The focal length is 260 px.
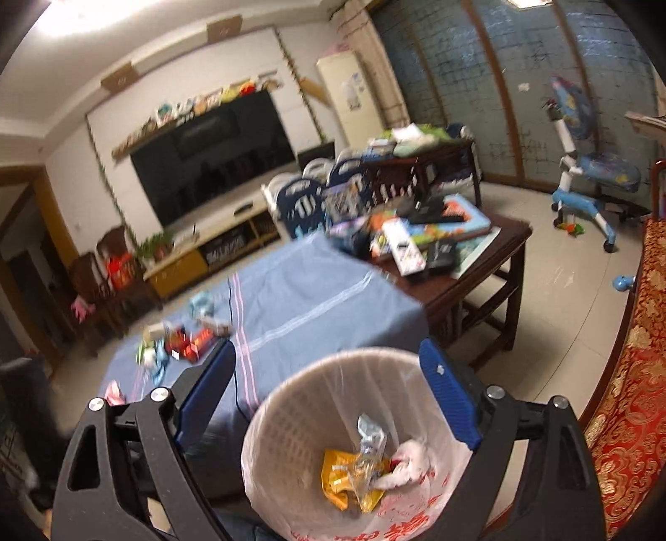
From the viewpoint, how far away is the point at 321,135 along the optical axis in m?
2.761

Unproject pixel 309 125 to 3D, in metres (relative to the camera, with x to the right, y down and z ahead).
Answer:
(-0.268, -1.683, 2.646)

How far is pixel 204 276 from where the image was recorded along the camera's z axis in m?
2.445

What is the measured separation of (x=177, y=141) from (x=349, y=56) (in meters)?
2.025

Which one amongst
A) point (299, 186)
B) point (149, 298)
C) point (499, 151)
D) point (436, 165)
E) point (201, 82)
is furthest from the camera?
point (149, 298)

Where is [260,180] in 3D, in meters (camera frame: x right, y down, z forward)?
(-0.792, -0.993, 2.648)

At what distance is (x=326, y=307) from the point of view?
0.501 meters

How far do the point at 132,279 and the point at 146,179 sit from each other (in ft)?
3.562

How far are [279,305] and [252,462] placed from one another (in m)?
0.359

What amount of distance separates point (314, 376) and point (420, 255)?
305 millimetres

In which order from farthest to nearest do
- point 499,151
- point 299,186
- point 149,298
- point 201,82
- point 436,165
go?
point 149,298
point 201,82
point 499,151
point 299,186
point 436,165

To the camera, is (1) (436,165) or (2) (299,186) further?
(2) (299,186)

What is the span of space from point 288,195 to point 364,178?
0.537 metres

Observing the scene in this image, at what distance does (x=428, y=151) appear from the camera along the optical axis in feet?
3.853

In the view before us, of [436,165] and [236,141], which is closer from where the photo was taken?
[436,165]

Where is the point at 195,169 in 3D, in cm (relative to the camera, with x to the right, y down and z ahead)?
(-145.9, -107.2, 231.7)

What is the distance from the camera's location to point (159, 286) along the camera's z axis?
7.089 ft

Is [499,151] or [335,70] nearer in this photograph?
[499,151]

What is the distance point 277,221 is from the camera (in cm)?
177.8

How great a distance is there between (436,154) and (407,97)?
1.910 meters

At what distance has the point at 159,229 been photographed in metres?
2.374

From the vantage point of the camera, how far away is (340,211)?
0.695 metres

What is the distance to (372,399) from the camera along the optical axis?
36.8 centimetres
